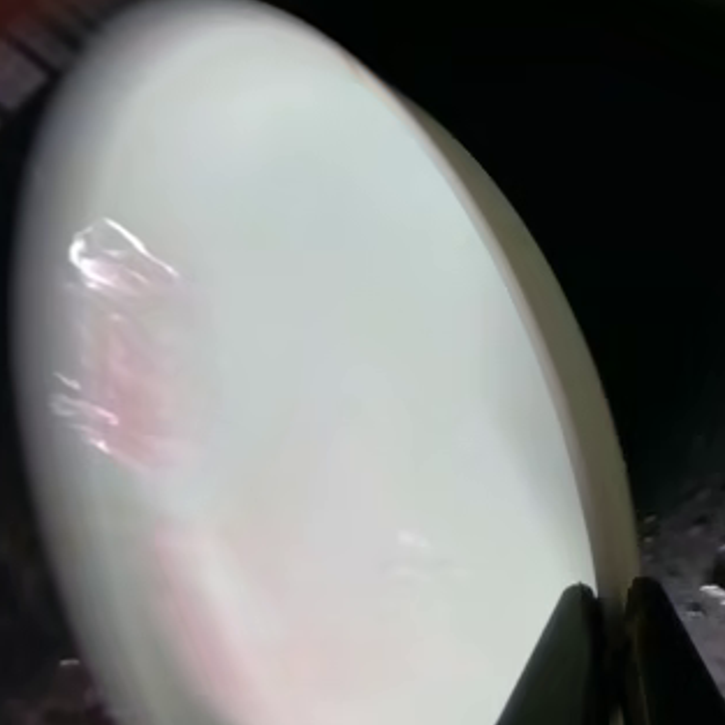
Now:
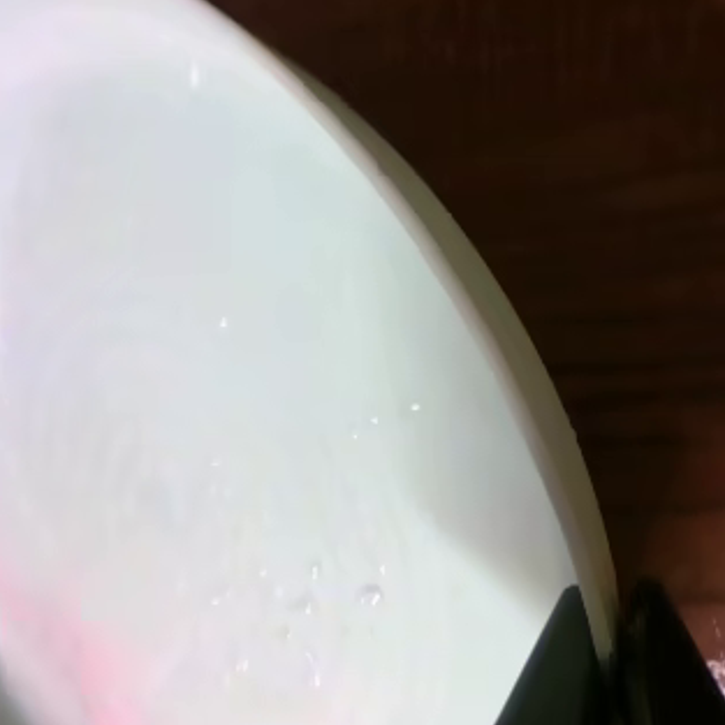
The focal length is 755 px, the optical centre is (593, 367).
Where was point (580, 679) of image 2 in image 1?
on the gripper
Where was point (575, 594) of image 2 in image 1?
on the gripper
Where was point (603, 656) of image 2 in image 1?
on the gripper
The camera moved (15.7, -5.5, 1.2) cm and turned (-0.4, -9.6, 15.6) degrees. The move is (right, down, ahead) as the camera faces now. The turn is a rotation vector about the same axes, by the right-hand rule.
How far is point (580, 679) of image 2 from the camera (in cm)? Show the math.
In image 1: it moves with the camera, so can't triangulate
Estimated depth: about 6.9 cm
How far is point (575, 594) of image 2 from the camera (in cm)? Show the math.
In image 1: it moves with the camera, so can't triangulate
Estimated depth: about 8.7 cm
